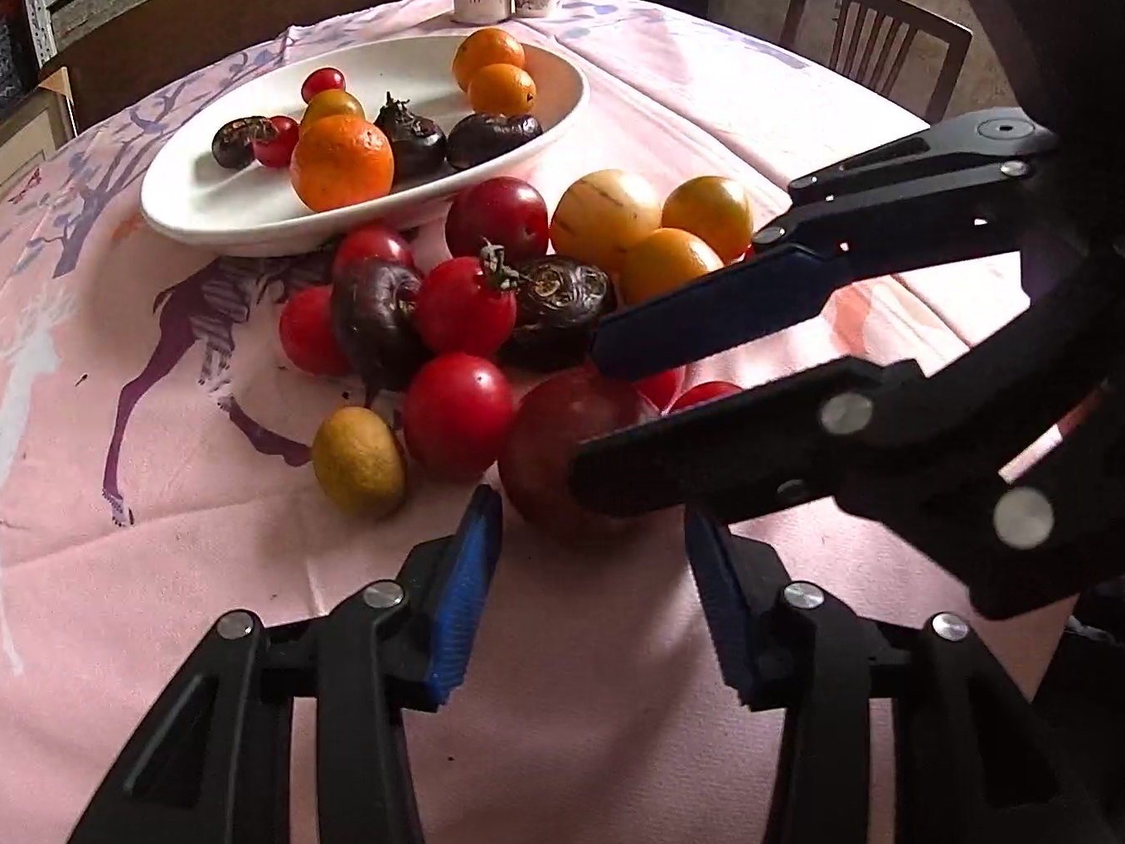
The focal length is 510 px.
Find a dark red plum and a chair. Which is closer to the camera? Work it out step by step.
Dark red plum: pixel (548, 442), depth: about 10.9 cm
Chair: pixel (872, 36), depth: about 68.2 cm
Compare the depths: 10.9 < 68.2
Closer: dark red plum
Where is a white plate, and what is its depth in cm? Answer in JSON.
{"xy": [208, 210], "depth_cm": 20.1}
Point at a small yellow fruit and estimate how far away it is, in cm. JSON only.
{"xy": [357, 463], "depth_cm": 11.3}
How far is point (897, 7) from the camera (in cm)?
61.1
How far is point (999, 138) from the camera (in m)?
0.083
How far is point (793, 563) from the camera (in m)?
0.120
